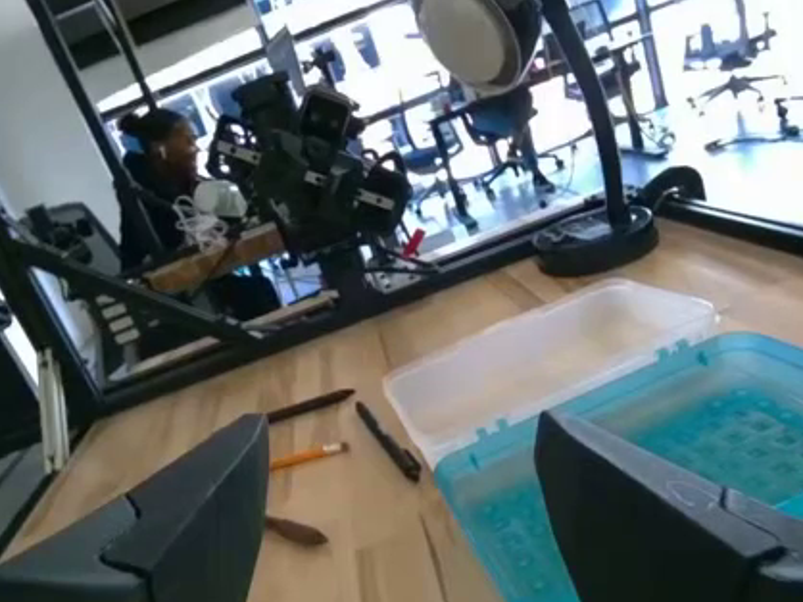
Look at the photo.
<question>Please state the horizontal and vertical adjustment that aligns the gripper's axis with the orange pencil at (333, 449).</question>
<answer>Shift 3.1 cm left and 19.4 cm down.</answer>
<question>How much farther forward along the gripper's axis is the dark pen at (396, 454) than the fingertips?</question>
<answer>29.4 cm from the fingertips.</answer>
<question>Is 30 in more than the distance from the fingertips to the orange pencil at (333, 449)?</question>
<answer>yes</answer>
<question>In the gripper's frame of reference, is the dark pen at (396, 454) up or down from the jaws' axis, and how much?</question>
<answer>It's 17.5 cm down.</answer>
